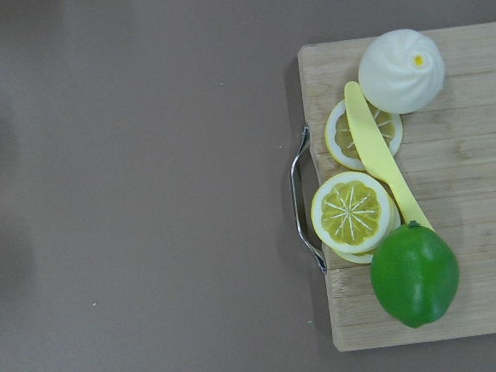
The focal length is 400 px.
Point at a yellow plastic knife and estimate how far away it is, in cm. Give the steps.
Pixel: (381, 154)
Opposite edges: (365, 169), (392, 156)
Apparent span = sqrt((392 - 365)^2 + (169 - 156)^2) = 30 px
Physical span: about 2.2 cm
Depth = focal length * physical span / apparent span = 400 * 2.2 / 30 = 29.3 cm
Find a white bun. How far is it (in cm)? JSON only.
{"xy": [401, 69], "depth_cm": 26.6}
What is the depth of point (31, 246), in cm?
32.0
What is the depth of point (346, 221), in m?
0.285
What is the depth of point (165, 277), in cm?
31.8
